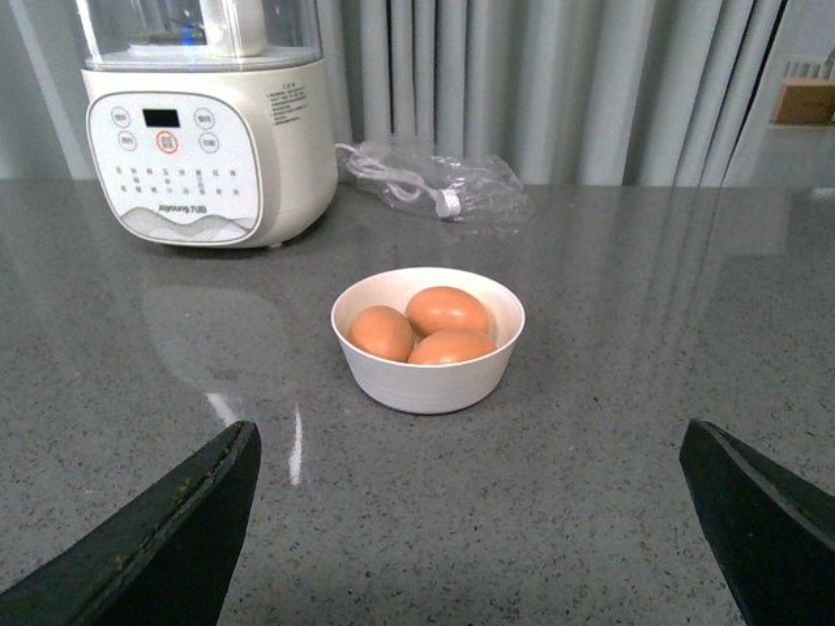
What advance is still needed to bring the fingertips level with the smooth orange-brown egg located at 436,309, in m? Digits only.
0.219
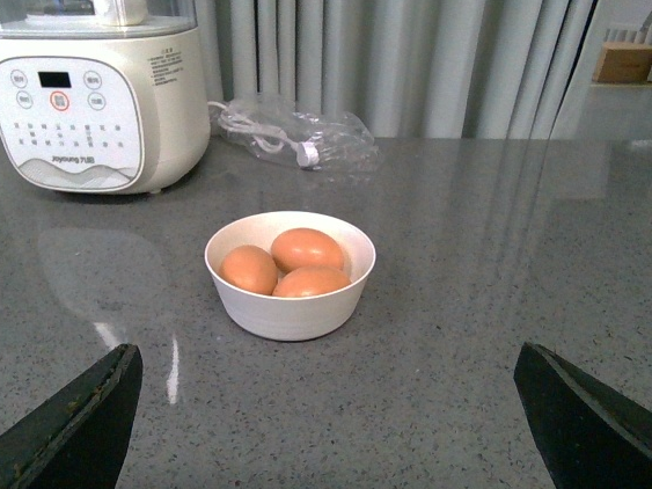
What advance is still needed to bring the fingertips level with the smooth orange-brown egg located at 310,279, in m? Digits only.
0.168
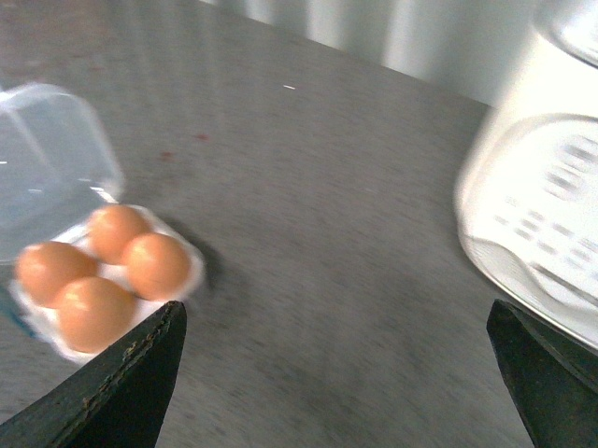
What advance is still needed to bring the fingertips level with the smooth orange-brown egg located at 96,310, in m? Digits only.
0.085
